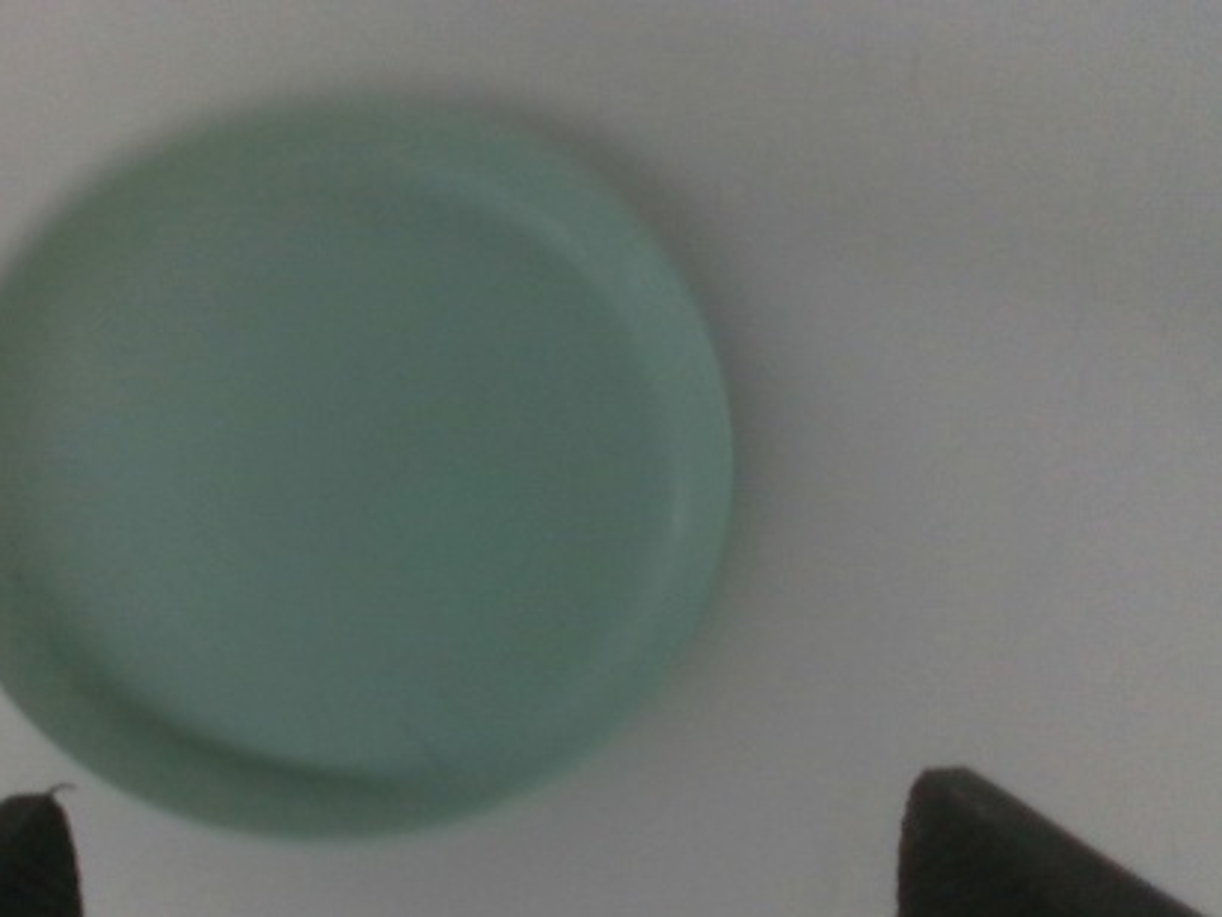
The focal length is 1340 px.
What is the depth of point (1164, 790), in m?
0.319
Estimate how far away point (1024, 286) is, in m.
0.349
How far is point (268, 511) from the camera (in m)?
0.329
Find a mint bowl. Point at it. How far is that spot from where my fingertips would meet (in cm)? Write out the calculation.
Where the fingertips would meet: pixel (491, 885), depth ≈ 11.9 cm
Mint bowl: pixel (333, 491), depth ≈ 33.0 cm
Ahead = object depth − fingertip depth = 33.0 − 11.9 = 21.1 cm
Right of the fingertips ≈ -3.2 cm
Down from the fingertips ≈ -4.2 cm
Total distance = √(ahead² + right² + down²) = √(21.1² + (-3.2)² + (-4.2)²) = 21.8 cm
